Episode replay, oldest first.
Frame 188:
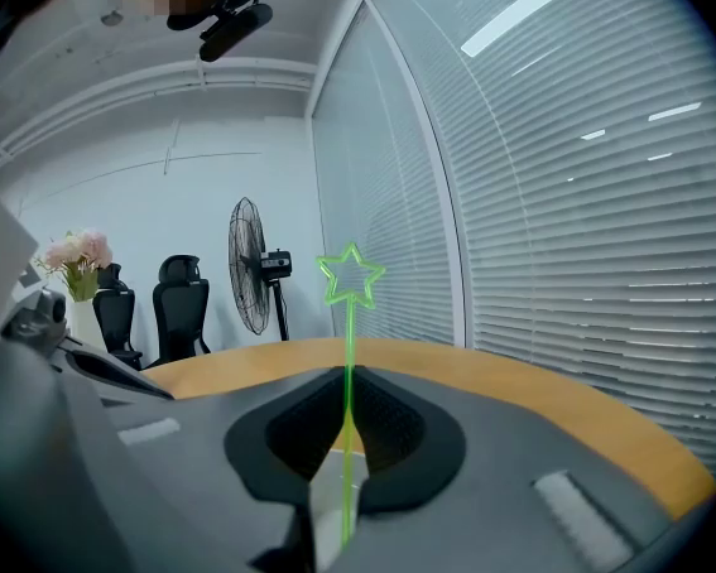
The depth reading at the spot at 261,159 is 144 cm.
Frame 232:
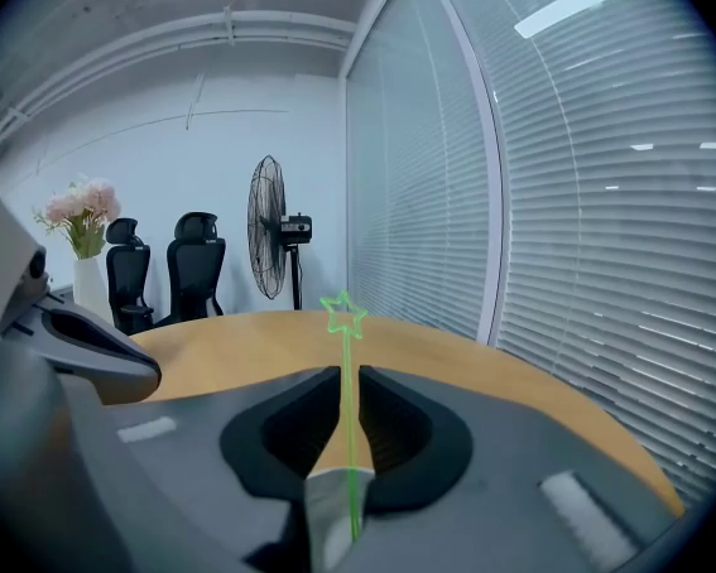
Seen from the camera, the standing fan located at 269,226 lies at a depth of 80 cm.
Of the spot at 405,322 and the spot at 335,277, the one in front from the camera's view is the spot at 405,322.
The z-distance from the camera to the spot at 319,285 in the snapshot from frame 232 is 166 cm.
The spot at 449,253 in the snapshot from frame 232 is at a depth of 55 cm.
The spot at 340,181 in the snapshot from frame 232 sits 142 cm from the camera.
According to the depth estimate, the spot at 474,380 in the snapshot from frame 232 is 28 cm from the camera.
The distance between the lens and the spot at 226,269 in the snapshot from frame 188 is 141 cm.
